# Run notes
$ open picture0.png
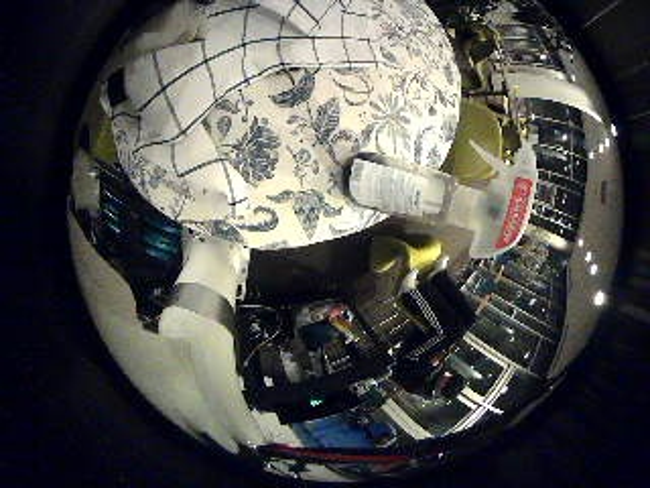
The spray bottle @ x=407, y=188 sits 0.149 m from the camera.
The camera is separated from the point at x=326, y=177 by 0.248 m.
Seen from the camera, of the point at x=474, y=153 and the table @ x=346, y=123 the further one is the point at x=474, y=153.
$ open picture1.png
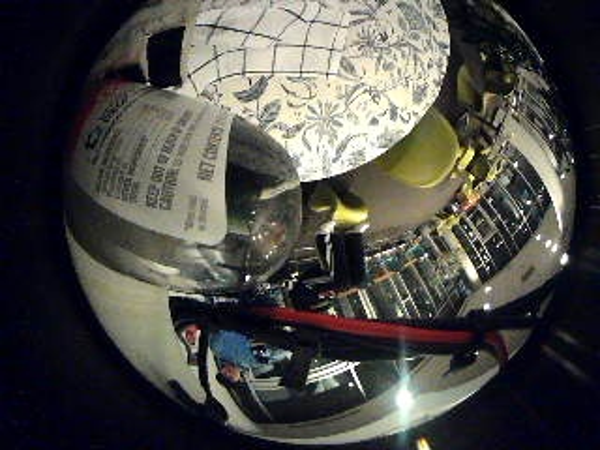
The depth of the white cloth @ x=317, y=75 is 0.264 m.
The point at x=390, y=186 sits 2.155 m from the camera.
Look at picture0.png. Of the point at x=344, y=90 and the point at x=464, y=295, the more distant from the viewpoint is the point at x=464, y=295.
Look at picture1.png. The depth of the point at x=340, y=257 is 1.244 m.
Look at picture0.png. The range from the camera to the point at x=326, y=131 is 0.228 m.
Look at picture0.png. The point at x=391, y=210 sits 0.176 m from the camera.
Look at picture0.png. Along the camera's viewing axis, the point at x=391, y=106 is 0.270 m out.
